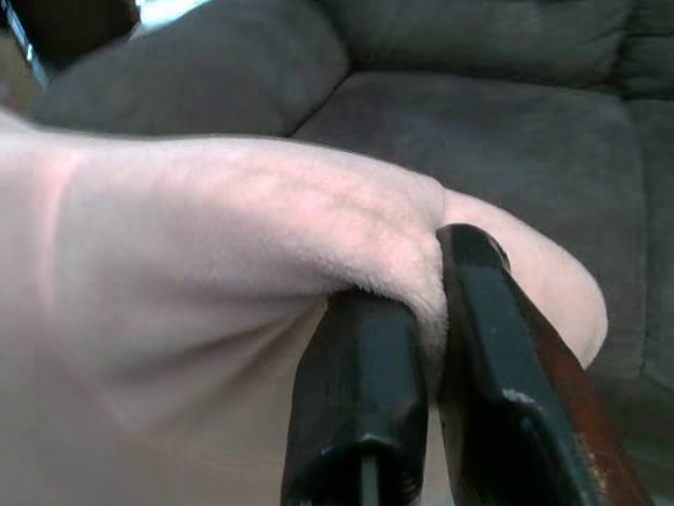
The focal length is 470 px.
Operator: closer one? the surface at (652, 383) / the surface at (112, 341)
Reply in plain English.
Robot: Should be the surface at (112, 341).
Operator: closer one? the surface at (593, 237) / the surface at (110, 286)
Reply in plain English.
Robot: Should be the surface at (110, 286).
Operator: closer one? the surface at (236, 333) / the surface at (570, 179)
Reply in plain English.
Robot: Should be the surface at (236, 333).
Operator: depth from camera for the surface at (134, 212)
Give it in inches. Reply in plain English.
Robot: Approximately 3.5 inches.
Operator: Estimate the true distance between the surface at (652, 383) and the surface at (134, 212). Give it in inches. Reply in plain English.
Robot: Approximately 21.3 inches.
